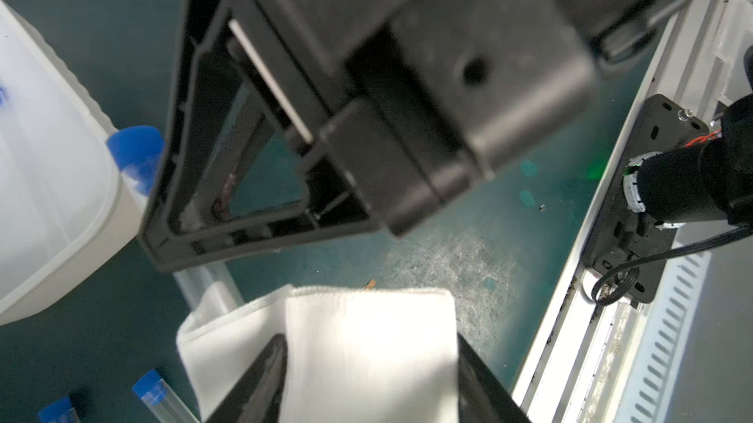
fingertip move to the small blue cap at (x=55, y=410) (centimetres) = left 21.9, down 13.1, forward 5.2
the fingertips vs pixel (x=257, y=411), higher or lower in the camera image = higher
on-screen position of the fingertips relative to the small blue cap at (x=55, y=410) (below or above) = above
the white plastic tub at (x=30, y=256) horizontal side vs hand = left
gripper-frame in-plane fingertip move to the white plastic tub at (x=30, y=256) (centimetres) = left 25.7, down 5.1
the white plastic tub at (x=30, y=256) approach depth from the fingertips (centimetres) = 11.2
